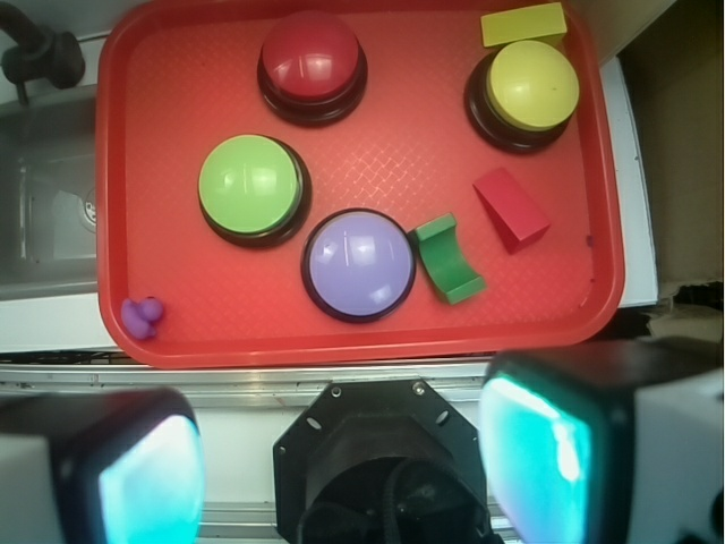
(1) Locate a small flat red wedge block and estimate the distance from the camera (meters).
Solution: 513,209, 0.289 m
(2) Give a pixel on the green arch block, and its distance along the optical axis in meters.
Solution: 448,258, 0.292 m
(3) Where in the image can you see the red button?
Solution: 313,58
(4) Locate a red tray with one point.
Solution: 398,136
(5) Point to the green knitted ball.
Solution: not in this picture
